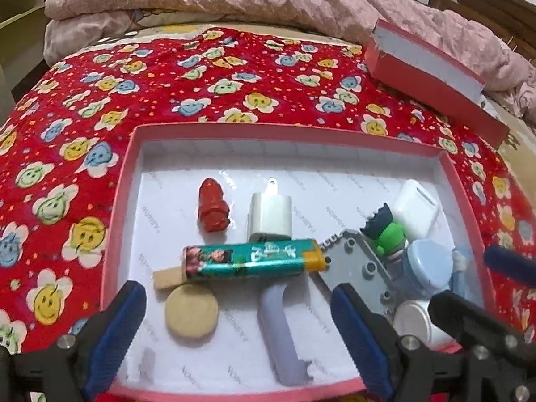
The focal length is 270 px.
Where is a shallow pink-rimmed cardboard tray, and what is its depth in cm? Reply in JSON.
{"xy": [122, 192], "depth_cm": 15.9}
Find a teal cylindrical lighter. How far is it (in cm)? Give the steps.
Pixel: (248, 261)
Edge pixels: (183, 265), (323, 255)
Apparent size = sqrt((323 - 183)^2 + (265 - 255)^2) = 140 px
Actual size: about 7.8 cm
Depth = focal length * actual size / apparent size = 270 * 7.8 / 140 = 15.0 cm
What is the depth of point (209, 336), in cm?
14.9
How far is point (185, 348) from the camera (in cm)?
14.4
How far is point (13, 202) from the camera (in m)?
0.18
